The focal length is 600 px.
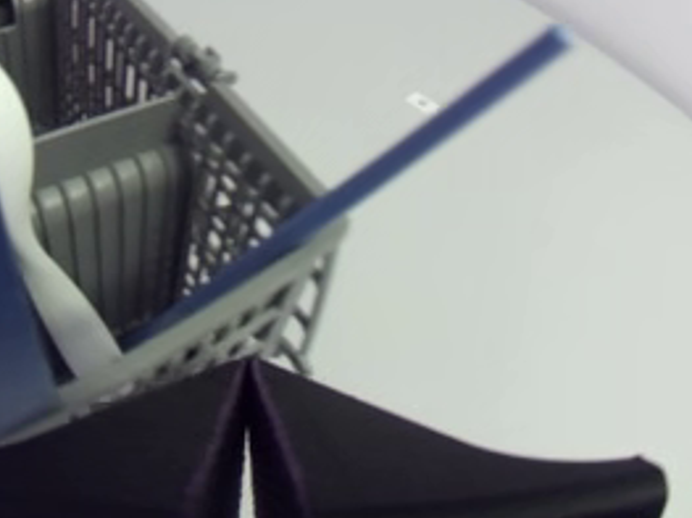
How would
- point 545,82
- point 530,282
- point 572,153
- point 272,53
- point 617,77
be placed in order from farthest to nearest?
point 617,77
point 545,82
point 572,153
point 272,53
point 530,282

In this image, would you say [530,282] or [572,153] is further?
[572,153]

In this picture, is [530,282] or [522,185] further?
[522,185]

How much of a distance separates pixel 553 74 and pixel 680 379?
0.27m

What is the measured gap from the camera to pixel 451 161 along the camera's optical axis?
33.7cm

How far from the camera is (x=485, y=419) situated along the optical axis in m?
0.24

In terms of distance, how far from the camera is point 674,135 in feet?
1.51

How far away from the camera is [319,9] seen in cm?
40.4

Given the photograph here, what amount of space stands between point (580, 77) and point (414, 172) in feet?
0.78

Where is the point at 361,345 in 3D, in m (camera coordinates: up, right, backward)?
(-0.036, 0.007, -0.246)

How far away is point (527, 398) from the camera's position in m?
0.25

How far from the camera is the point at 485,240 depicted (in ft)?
1.00

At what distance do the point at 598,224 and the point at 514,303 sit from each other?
10.3cm

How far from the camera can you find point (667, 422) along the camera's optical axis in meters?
0.27

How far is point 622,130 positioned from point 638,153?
2.5 centimetres

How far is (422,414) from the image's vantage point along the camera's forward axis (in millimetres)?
234

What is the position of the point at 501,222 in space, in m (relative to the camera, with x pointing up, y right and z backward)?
(0.019, 0.085, -0.317)

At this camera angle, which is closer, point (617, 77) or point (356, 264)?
point (356, 264)

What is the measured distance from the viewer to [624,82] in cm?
49.0

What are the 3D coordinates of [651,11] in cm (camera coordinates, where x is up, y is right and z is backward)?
(22.4, 30.0, -48.3)

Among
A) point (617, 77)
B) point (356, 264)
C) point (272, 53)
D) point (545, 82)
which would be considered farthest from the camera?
point (617, 77)

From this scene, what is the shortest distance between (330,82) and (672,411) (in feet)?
0.89

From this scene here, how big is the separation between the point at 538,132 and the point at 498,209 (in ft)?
0.32
